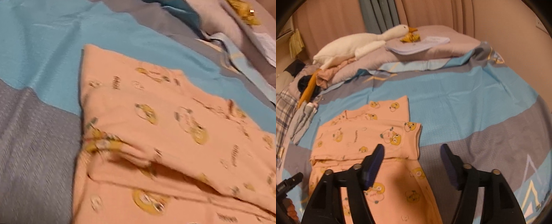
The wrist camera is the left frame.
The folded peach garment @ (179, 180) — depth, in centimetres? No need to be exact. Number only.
22

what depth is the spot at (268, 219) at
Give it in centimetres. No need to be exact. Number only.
27

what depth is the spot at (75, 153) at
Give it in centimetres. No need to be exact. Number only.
19

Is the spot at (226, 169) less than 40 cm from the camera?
yes

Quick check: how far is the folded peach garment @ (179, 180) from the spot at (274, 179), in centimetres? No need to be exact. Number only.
20

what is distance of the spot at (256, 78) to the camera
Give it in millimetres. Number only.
545

